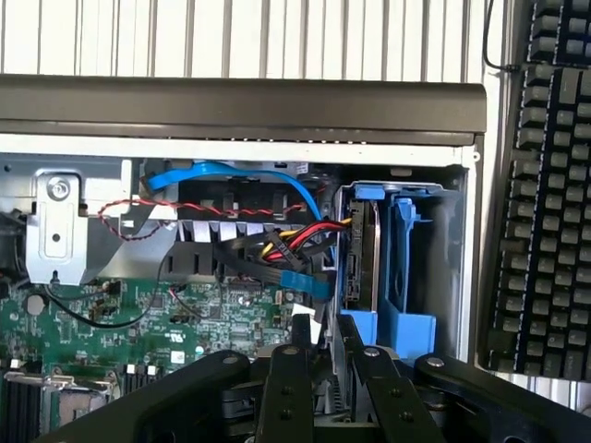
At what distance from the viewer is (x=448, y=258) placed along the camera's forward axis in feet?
0.765

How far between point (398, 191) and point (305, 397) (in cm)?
17.4

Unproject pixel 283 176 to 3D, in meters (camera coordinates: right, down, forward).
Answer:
(-0.008, -0.032, 0.239)

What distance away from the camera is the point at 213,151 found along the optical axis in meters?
0.201

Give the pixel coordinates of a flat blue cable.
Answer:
[228, 170]

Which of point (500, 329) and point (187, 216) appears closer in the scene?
point (187, 216)

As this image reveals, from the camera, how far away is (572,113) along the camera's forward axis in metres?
0.326

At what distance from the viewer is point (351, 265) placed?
21.7 centimetres

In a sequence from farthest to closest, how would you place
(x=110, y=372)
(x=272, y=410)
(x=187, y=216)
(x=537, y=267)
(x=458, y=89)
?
1. (x=110, y=372)
2. (x=537, y=267)
3. (x=187, y=216)
4. (x=458, y=89)
5. (x=272, y=410)

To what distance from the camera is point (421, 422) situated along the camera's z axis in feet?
0.236

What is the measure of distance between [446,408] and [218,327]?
0.289 metres

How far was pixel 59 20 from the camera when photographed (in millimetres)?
385

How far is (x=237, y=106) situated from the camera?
19.8 cm

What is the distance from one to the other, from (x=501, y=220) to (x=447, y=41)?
0.619ft

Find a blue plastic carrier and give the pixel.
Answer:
[407,269]

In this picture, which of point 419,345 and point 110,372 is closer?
point 419,345

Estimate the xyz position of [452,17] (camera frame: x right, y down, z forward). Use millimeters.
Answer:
(160, -212, 366)

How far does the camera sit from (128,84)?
0.669ft

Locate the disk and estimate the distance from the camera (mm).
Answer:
[364, 249], 216 mm

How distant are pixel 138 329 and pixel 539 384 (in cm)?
40.6
